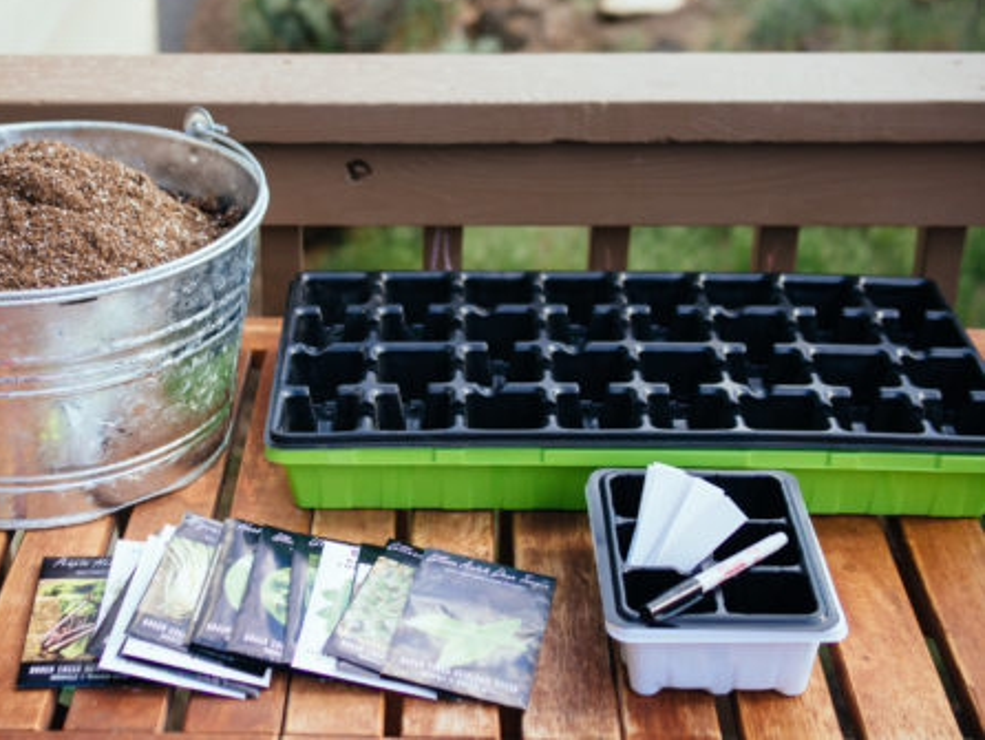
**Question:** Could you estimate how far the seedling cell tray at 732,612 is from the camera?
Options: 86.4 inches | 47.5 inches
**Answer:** 47.5 inches

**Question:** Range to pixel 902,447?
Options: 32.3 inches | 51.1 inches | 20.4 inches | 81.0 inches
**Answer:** 51.1 inches

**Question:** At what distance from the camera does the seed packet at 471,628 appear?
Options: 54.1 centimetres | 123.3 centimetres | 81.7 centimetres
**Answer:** 123.3 centimetres

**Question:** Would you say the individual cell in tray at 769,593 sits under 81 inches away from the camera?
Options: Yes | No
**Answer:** Yes

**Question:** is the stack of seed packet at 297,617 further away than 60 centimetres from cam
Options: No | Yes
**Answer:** Yes

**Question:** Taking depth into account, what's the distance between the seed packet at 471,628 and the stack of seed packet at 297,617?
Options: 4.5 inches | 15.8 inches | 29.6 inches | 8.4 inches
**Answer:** 4.5 inches

